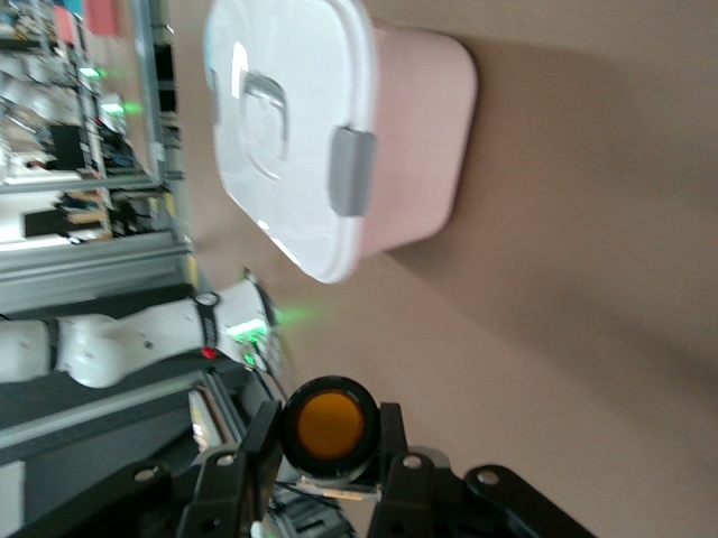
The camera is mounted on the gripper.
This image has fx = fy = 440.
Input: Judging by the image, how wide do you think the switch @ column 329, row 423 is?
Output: The width of the switch @ column 329, row 423 is 1.3 in.
